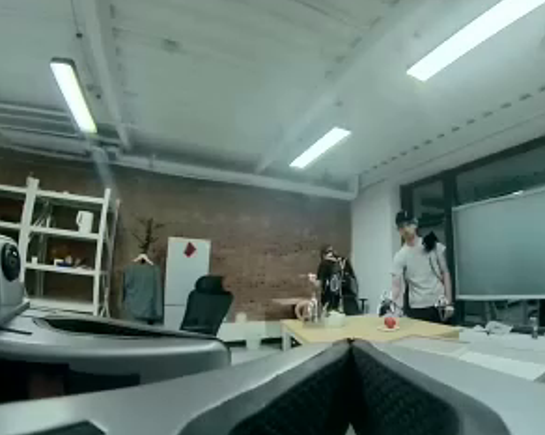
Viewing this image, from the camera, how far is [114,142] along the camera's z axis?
364.1 cm

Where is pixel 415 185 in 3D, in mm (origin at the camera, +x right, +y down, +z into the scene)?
(2230, -503, 4039)

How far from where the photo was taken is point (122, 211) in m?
3.969

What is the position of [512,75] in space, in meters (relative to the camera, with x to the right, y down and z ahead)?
(2.062, -1.299, 1.737)

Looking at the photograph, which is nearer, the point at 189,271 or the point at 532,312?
the point at 532,312

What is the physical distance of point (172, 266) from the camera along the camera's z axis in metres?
3.487

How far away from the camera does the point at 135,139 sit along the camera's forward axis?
13.087ft

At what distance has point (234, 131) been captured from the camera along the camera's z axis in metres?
3.590

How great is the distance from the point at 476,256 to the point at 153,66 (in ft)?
13.394

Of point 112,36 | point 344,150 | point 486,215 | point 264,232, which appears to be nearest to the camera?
point 112,36

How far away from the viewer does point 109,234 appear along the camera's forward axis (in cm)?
379.7

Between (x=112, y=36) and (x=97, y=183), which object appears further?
(x=97, y=183)

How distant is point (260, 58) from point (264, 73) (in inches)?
7.98

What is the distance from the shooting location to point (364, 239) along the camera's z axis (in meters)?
4.622

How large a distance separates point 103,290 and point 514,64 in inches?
204.21

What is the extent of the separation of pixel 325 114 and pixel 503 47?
191.8cm

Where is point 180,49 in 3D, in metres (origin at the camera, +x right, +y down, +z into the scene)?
(-0.827, -1.359, 2.185)

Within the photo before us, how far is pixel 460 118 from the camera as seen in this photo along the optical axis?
2.607 meters

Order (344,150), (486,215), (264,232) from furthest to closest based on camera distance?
(264,232), (344,150), (486,215)

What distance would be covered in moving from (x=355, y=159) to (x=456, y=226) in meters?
1.837

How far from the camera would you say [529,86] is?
179.5cm

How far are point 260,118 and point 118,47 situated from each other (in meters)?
1.615

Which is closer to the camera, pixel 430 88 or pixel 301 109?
pixel 430 88
